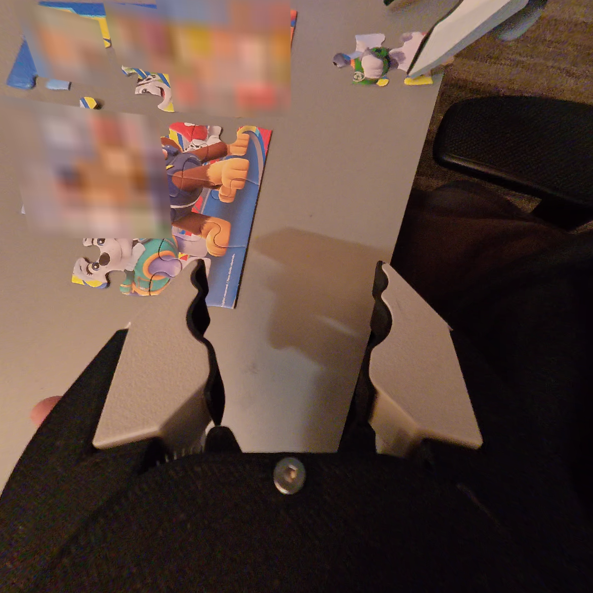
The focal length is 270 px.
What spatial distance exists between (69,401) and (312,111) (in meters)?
0.218

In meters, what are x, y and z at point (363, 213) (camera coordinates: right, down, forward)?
(0.045, -0.057, 0.182)

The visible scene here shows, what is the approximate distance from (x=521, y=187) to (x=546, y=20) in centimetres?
139.4

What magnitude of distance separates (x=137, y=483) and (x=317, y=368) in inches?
4.95

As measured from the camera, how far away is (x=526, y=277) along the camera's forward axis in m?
0.182

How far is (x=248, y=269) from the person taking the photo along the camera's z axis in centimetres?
18.1

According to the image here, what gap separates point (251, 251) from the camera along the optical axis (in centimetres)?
18.3

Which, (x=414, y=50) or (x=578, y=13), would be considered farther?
(x=578, y=13)

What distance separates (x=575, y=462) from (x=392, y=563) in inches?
5.97

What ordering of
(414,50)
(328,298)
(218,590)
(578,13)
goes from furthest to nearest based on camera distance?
(578,13)
(414,50)
(328,298)
(218,590)

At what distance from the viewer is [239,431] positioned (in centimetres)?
16.5

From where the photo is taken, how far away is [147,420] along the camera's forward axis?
0.063 meters

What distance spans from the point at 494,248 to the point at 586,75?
133.9cm

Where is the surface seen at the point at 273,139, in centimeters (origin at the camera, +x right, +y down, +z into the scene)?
(-1.7, -11.5, 19.5)

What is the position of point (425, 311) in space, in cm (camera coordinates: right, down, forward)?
(4.6, 0.5, 9.8)

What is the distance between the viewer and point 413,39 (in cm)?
19.9

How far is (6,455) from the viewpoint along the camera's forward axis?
0.172 m

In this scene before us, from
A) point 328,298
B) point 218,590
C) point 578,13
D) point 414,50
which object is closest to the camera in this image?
point 218,590

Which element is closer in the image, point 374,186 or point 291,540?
point 291,540

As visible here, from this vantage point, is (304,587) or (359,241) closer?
(304,587)

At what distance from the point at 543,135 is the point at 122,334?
13.70 inches

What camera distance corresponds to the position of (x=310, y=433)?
0.162 meters

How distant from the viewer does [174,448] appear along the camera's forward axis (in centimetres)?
6.4
